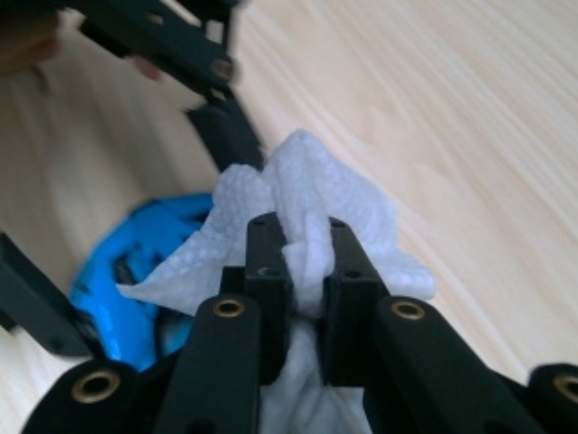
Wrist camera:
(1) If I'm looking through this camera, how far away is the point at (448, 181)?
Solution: Somewhere near 17.6 cm.
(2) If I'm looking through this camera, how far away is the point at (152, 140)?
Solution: Somewhere near 15.7 cm.
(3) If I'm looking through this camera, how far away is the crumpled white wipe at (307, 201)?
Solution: Somewhere near 8.8 cm.
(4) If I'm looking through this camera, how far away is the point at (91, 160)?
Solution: Somewhere near 14.8 cm.
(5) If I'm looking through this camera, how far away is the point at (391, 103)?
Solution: Somewhere near 19.2 cm.
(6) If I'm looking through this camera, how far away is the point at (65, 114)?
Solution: Somewhere near 15.5 cm.
